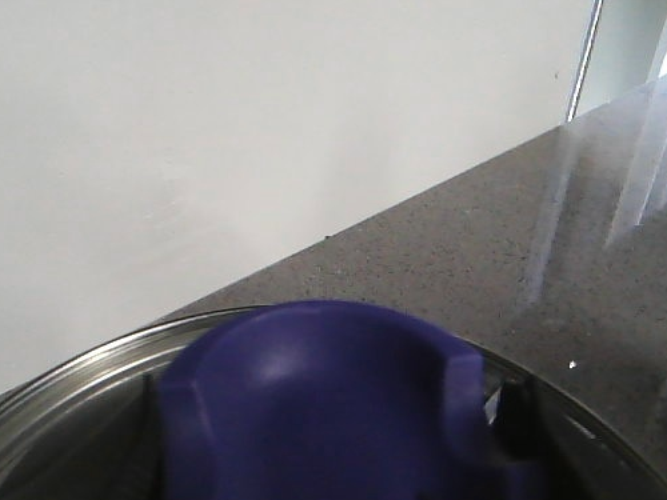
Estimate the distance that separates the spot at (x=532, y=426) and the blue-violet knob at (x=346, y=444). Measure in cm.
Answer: Around 3.1 cm.
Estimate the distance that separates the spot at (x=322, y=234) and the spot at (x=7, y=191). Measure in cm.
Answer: Around 24.3 cm.
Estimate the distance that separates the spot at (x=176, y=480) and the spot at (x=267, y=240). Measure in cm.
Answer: Around 39.5 cm.
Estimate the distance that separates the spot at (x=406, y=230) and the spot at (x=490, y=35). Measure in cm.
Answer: Around 18.9 cm.
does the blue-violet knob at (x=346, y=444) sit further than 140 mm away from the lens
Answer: No.
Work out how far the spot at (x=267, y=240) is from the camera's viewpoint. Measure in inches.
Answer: Around 19.1 in.
